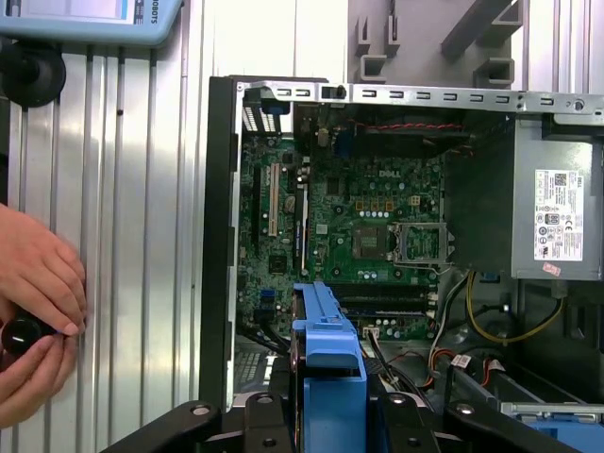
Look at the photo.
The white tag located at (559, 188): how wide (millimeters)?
41 millimeters
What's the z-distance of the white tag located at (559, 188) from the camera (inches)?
13 inches
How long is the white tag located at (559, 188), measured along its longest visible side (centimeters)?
8 centimeters
